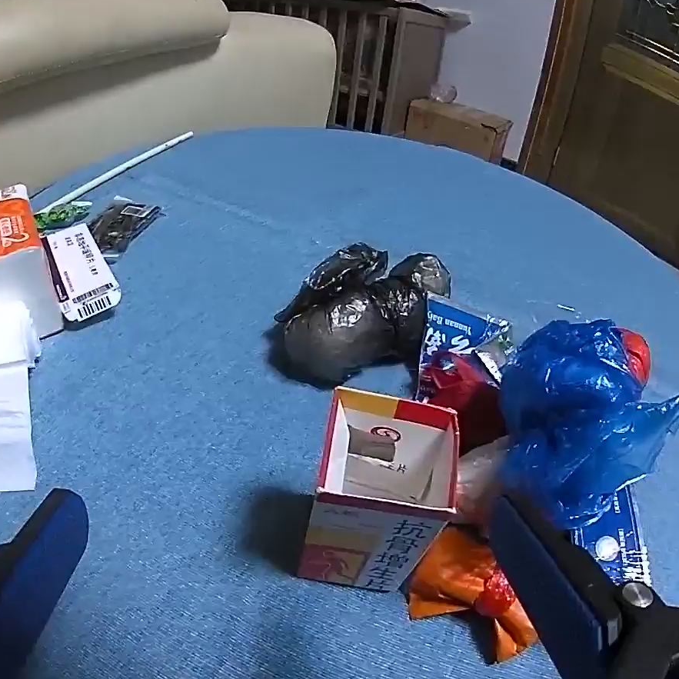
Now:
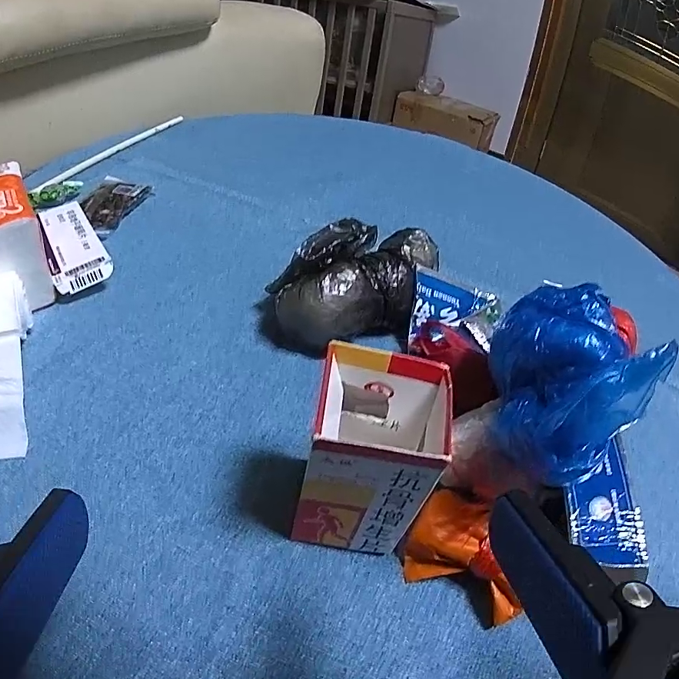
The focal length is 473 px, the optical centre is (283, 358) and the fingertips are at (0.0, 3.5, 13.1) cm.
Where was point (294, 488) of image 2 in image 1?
[300, 529]
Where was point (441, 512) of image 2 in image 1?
[447, 552]
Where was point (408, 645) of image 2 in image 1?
out of view
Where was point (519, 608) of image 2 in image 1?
[522, 642]
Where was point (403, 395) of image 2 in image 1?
[410, 439]
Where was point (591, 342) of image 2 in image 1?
[603, 383]
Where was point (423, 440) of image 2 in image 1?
[429, 484]
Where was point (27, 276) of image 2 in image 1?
[34, 304]
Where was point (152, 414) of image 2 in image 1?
[161, 448]
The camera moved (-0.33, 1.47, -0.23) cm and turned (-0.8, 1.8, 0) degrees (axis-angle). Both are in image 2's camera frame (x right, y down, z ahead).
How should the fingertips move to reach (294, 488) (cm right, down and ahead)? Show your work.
Same point in image 1: (300, 529)
Lens distortion: too large to triangulate
Estimated depth ≈ 22.2 cm
Right of the camera ≈ 0.5 cm
Down from the camera ≈ 6.3 cm
From the fingertips = (right, down, depth) - fingertips = (0.5, 6.3, 22.2) - (0.0, 3.5, 13.1) = (0.5, 2.8, 9.1) cm
Would the fingertips close on that exact spot? no
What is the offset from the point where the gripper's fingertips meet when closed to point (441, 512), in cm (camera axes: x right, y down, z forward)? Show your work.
Same point in image 1: (447, 552)
Lens distortion: too large to triangulate
Estimated depth ≈ 19.2 cm
Right of the camera ≈ 6.9 cm
Down from the camera ≈ 6.7 cm
From the fingertips = (right, down, depth) - fingertips = (6.9, 6.7, 19.2) - (0.0, 3.5, 13.1) = (6.9, 3.2, 6.1) cm
Would the fingertips close on that exact spot? no
